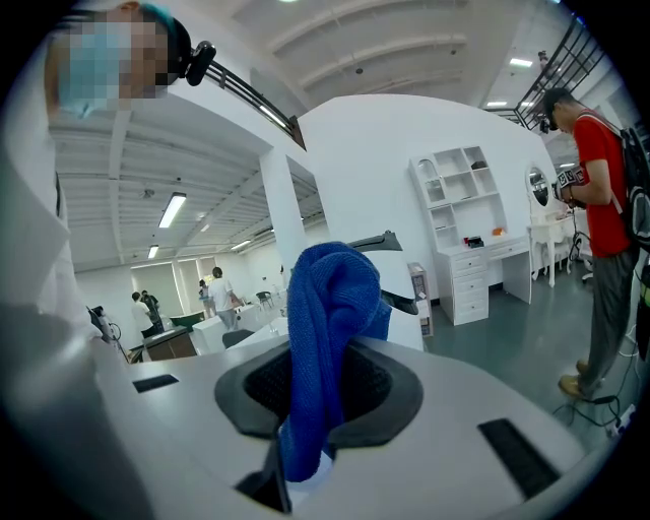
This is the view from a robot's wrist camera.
### Distance from camera: which is greater, point (226, 224) or the cloth at (328, 335)?
point (226, 224)

### Point (342, 172) nearer to the lens than point (351, 274)? True or false?
False.

### Estimate how far from the lens point (299, 125) is. In feet, please.
7.6

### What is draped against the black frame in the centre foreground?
A blue cloth

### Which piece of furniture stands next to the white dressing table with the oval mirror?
A white desk with shelves and drawers

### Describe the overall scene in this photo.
A wide fisheye view shows a large white room with a high ceiling, strip lights and a dark greenish floor. A blue cloth hangs in the middle foreground above a pale surface, with white furniture along the wall behind. A masked person is close by on the left, someone in a red shirt stands on the right, and more people are in the background.

### What's the camera depth reading for point (392, 165) in feet?
5.8

